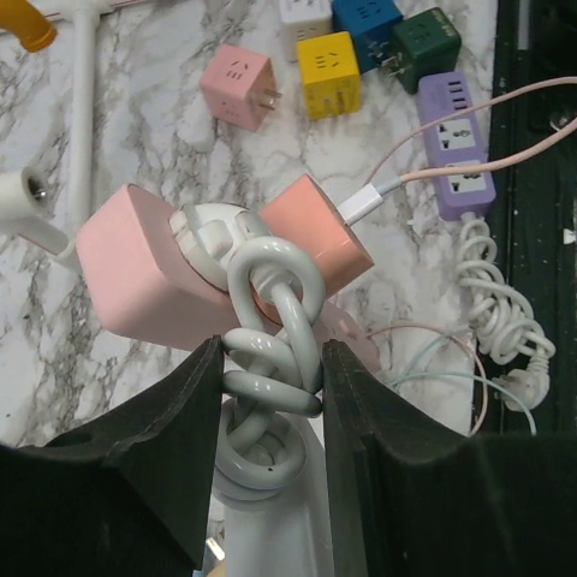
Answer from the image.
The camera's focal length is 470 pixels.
Q1. Does the pink cube at (241, 87) stretch wider than 7 in? Answer yes or no.
A1. No

Q2. Farther one, the pink rectangular plastic socket block at (126, 265) or the yellow cube at (328, 72)?
A2. The yellow cube

Q3. Which is closer: the blue cube at (373, 18), the marbled counter at (150, 72)?
A3. The blue cube

Q4. which of the green cube at (427, 36) and the white round plug at (213, 228) does the camera see from farther away
A4. The green cube

Q5. The pink cube at (241, 87) is how far from the camera? A rough figure will do.
A5. Approx. 19 in

